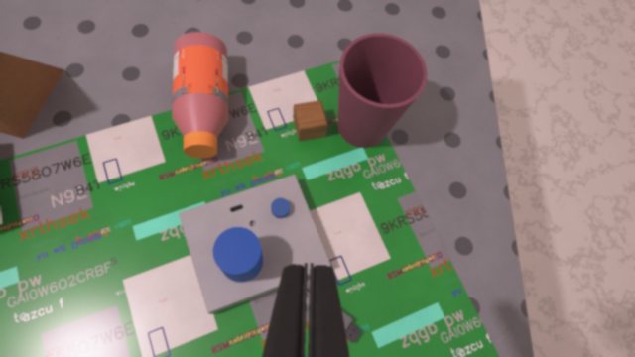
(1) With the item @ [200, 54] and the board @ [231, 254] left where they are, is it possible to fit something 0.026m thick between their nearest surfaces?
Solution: Yes
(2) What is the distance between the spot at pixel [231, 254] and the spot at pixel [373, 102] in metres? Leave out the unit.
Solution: 0.161
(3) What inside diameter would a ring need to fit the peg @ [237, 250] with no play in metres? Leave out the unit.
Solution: 0.036
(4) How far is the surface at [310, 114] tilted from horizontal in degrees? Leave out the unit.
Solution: 0
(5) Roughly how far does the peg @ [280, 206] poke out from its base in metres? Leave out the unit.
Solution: 0.008
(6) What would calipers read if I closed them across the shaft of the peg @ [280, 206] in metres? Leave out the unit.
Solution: 0.017
